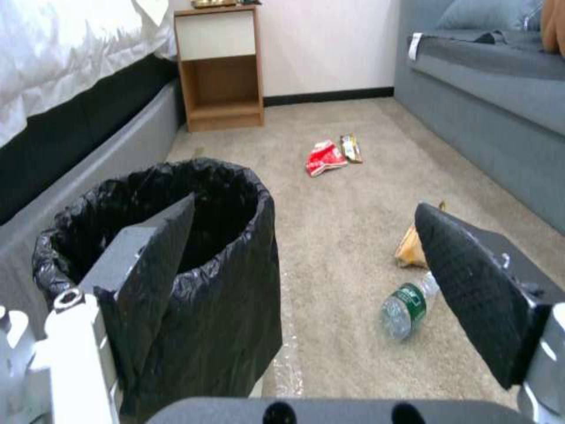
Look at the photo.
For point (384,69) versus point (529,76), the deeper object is point (384,69).
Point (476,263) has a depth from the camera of 95 mm.
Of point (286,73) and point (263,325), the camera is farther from point (286,73).
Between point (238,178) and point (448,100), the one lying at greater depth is point (448,100).
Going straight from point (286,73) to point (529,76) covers 1224 mm.
